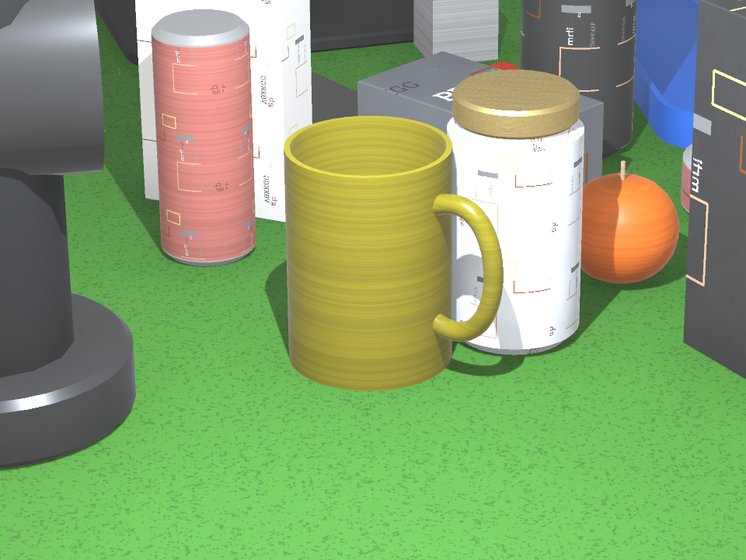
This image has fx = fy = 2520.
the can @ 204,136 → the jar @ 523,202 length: 0.2m
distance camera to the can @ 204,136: 1.4m
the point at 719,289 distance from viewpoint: 1.3m
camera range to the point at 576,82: 1.5m
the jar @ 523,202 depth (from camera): 1.2m
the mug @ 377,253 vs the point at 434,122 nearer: the mug @ 377,253
